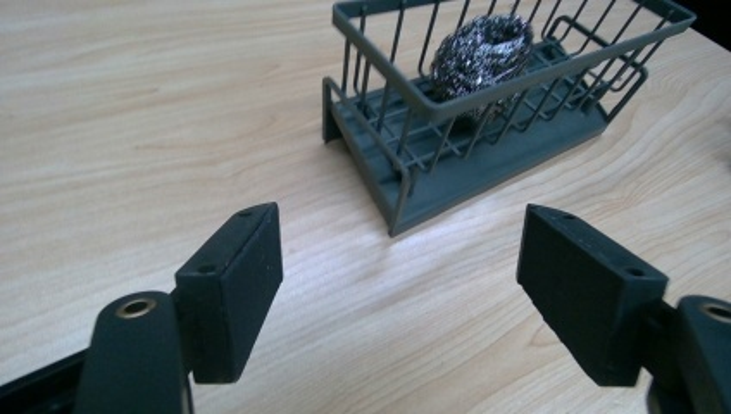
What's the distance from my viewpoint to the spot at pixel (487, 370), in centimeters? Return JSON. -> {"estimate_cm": 20.0}
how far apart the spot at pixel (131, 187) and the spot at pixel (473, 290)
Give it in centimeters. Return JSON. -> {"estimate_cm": 22.3}
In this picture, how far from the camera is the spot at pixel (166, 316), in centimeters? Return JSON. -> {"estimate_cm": 6.1}
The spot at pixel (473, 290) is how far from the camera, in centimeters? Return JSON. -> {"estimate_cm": 22.5}
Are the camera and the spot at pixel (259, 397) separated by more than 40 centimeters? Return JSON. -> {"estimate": false}
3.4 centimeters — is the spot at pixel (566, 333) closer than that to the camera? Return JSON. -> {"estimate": false}
